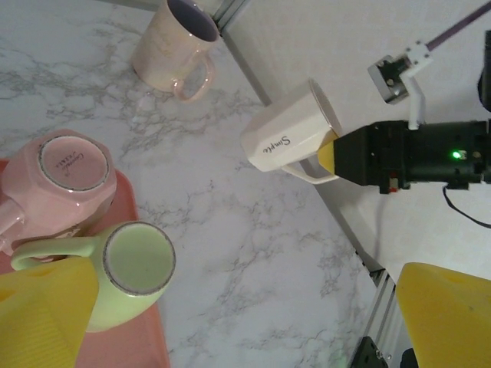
If you stood opposite the camera facing the lens, which side is the pink mug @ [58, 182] on, right or left? Format: JSON
Answer: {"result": "right"}
Should a rope on the tray @ [133, 344] be pulled leftwards to centre it in the frame? Format: JSON
Answer: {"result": "no"}
